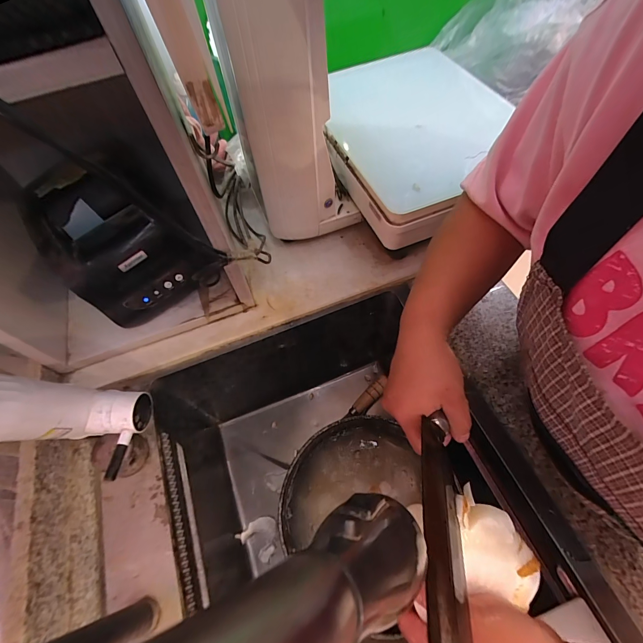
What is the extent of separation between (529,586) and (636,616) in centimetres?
15.8

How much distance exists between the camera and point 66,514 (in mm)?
372

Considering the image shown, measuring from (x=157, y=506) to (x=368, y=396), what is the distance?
385mm

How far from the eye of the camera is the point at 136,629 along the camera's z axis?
28.4cm

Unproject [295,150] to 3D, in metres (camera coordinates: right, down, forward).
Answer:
(-0.031, -0.202, 0.393)

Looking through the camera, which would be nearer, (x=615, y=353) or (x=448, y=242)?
(x=615, y=353)

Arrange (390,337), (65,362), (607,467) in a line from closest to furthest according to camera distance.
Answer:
(607,467) → (65,362) → (390,337)

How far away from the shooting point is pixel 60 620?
1.045 feet

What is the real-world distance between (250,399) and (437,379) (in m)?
0.420

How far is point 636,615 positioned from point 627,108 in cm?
42.3

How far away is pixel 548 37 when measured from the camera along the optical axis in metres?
0.495

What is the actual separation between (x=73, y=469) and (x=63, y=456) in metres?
0.019

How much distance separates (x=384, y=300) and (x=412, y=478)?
0.256 metres

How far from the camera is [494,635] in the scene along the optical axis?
227 mm

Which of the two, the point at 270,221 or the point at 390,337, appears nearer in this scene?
the point at 270,221

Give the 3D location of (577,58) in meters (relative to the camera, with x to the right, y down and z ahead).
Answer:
(0.157, -0.161, 0.204)

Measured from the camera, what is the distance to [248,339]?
471mm

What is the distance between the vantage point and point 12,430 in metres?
0.259

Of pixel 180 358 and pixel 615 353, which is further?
pixel 180 358

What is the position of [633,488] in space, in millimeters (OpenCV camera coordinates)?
(186, 99, 198)

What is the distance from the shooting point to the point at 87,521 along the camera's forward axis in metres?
0.369

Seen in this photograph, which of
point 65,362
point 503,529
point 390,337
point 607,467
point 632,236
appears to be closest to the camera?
point 632,236

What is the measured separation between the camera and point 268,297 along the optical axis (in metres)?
0.495
